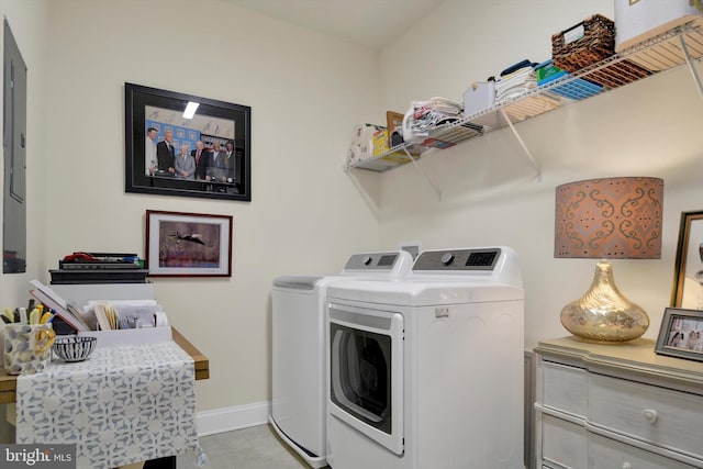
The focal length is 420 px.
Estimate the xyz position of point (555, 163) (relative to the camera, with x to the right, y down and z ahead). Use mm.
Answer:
(1057, -371, 2174)

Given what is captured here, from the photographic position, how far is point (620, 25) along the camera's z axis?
1482 mm

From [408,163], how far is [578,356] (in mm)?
1970

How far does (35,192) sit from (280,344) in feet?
5.07

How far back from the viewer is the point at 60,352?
1.23 meters

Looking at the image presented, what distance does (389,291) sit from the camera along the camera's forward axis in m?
1.73

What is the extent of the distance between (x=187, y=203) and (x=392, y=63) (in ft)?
6.54

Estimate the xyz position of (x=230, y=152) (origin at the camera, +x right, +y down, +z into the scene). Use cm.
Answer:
(-85, -57, 292)

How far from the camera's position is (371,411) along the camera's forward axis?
1.86 m

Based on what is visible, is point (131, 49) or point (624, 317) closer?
point (624, 317)

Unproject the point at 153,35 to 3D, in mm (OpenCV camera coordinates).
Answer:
(-1273, -1276, 2689)

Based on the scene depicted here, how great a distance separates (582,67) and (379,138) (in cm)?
155

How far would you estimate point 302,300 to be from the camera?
2.43 metres

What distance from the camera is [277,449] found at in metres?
2.52

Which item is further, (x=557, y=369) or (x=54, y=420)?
(x=557, y=369)

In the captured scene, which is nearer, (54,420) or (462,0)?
(54,420)

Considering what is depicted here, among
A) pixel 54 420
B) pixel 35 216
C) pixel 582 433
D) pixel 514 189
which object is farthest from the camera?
pixel 514 189

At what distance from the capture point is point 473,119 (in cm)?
222

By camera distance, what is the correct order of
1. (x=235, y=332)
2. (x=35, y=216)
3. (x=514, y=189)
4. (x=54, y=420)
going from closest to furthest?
(x=54, y=420) < (x=35, y=216) < (x=514, y=189) < (x=235, y=332)

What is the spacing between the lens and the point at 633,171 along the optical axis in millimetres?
1854

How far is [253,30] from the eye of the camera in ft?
10.00

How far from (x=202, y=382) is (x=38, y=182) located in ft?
5.01

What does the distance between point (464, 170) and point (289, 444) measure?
2013 mm
